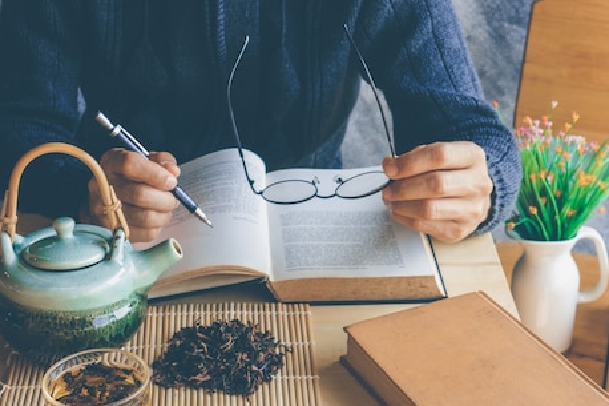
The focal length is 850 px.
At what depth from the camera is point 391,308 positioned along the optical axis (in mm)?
1066

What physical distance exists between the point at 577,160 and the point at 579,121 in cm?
38

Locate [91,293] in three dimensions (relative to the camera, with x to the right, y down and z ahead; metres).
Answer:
(-0.22, 0.09, 0.87)

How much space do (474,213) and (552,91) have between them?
594 mm

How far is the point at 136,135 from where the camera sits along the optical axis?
157 cm

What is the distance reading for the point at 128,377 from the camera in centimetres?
84

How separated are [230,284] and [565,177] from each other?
1.81ft

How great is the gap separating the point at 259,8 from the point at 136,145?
1.67 ft

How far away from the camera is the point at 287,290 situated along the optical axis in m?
1.06

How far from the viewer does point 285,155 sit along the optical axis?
164 cm

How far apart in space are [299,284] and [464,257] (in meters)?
0.27

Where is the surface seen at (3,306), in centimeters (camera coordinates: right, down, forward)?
(-31, 11, 90)

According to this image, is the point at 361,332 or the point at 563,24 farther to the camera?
the point at 563,24

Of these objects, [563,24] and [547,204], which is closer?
[547,204]

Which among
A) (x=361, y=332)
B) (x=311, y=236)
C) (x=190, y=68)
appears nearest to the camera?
(x=361, y=332)

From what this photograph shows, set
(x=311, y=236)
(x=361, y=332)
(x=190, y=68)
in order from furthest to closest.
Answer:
1. (x=190, y=68)
2. (x=311, y=236)
3. (x=361, y=332)

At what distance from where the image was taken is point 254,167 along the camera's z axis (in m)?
1.25

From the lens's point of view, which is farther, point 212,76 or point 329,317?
point 212,76

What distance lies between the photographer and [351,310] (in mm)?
1062

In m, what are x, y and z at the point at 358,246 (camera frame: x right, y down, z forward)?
(0.07, 0.06, 1.12)

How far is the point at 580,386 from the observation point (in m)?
0.85

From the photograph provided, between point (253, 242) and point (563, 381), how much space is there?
0.42 metres

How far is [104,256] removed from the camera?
0.90m
